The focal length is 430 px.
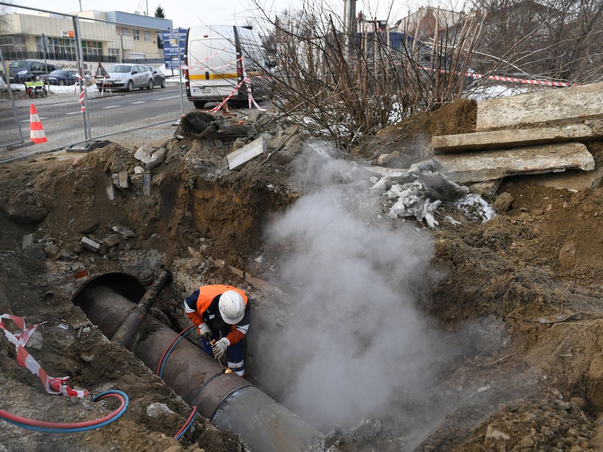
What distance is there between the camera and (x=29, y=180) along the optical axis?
20.0 feet

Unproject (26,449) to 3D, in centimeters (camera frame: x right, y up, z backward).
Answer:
(-153, -124, -235)

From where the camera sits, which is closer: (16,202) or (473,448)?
(473,448)

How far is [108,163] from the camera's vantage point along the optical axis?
6.17 meters

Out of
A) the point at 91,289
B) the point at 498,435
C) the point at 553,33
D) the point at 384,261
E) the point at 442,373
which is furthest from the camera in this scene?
the point at 553,33

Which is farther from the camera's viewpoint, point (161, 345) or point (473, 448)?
point (161, 345)

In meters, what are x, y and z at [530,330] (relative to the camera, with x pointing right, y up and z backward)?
(1.62, -0.74, -3.02)

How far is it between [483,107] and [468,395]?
3.52 meters

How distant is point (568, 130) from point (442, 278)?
86.3 inches

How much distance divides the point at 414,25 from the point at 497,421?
622 cm

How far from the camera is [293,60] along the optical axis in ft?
21.1

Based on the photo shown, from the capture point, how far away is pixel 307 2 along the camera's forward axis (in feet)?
20.2

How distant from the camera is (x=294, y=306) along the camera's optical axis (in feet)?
14.7

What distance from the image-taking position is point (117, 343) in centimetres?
432

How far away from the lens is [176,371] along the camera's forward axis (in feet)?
14.1

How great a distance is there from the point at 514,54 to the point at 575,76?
2472 millimetres

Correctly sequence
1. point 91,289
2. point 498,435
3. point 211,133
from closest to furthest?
point 498,435 → point 91,289 → point 211,133

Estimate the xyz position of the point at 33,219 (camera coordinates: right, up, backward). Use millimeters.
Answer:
(-3672, 84, -5803)

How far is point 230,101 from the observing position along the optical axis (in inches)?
412

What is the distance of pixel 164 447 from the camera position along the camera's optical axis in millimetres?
2504

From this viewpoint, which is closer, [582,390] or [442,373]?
[582,390]

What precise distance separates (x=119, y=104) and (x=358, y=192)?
819 centimetres

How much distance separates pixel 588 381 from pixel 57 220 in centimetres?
621
